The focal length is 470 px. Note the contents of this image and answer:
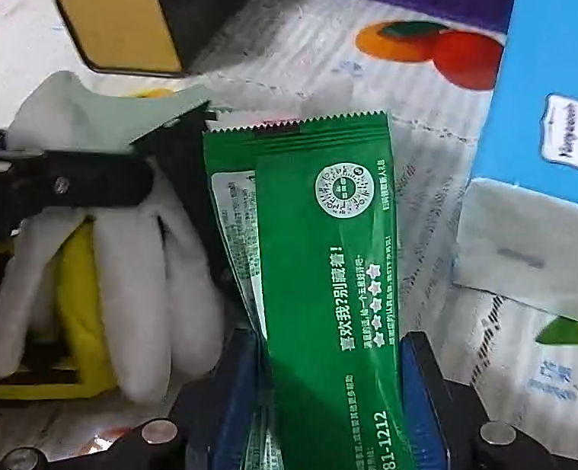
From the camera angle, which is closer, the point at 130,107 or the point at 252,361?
the point at 252,361

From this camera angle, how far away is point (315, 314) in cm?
11.8

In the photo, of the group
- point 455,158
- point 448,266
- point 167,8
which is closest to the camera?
point 448,266

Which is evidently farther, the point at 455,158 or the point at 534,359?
the point at 455,158

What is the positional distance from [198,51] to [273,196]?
0.156 meters

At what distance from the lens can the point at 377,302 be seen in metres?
0.117

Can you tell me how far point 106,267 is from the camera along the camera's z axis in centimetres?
13.8

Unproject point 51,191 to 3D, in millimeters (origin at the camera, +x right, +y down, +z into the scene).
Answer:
(-71, -12, 126)

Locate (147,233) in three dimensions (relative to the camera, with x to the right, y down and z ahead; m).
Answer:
(-0.046, 0.000, 0.148)

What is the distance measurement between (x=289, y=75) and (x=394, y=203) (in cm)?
13.1

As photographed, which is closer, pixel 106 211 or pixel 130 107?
pixel 106 211

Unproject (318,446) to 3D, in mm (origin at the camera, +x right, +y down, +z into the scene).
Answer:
(6, 51, 106)

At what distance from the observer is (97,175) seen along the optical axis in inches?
5.43

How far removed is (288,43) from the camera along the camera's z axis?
0.810ft

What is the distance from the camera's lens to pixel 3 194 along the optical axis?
0.321 feet

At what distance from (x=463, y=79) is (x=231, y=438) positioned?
199 millimetres

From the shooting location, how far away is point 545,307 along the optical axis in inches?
5.44

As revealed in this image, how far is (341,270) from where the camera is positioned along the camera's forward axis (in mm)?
121

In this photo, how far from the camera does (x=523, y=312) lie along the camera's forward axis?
0.142 metres

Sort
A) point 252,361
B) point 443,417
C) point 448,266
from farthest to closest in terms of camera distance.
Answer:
1. point 448,266
2. point 252,361
3. point 443,417

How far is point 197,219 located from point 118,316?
0.042m

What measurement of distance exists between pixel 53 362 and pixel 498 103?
15.8 cm
